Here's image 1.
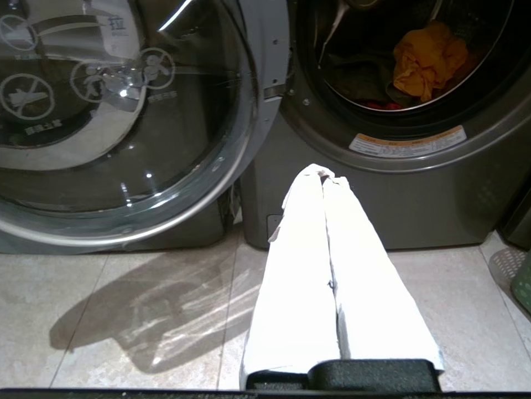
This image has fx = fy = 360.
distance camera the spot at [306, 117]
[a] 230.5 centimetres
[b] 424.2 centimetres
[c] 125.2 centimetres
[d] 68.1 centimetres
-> d
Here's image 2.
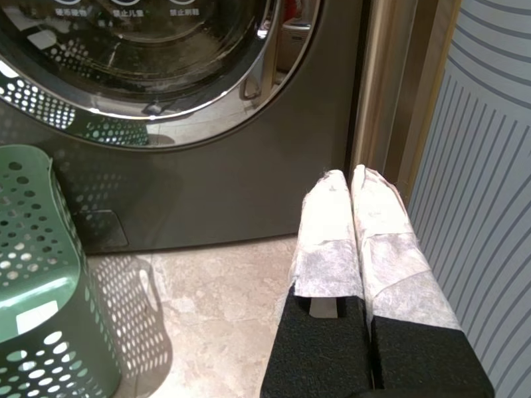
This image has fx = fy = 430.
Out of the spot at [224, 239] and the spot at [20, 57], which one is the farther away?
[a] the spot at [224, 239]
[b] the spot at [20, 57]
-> a
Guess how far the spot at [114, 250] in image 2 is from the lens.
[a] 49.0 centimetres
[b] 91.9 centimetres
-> b
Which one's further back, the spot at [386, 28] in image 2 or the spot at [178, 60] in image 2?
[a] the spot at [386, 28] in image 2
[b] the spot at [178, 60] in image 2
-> b
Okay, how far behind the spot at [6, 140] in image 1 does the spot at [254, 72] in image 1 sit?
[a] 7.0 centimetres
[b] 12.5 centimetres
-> a
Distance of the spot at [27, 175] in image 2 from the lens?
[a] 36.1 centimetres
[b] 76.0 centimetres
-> b
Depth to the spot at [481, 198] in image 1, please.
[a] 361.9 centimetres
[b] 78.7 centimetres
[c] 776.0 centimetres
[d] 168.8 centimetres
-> b
